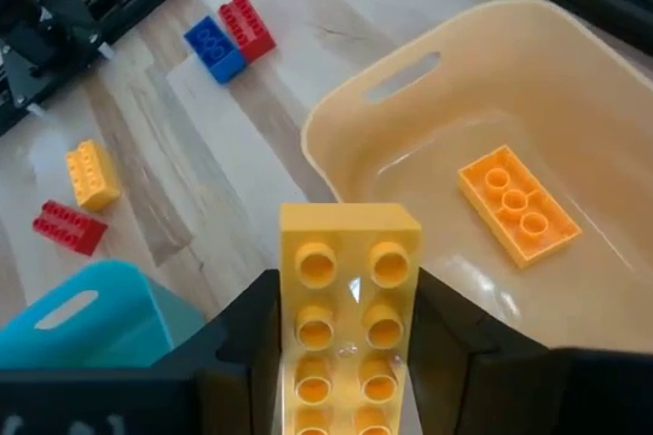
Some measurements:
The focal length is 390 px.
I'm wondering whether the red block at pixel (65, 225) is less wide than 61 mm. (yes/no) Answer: Yes
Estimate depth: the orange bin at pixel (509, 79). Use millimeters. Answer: About 231 mm
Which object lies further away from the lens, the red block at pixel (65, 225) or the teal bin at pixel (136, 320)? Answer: The red block
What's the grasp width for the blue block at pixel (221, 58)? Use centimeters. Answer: About 3.1 cm
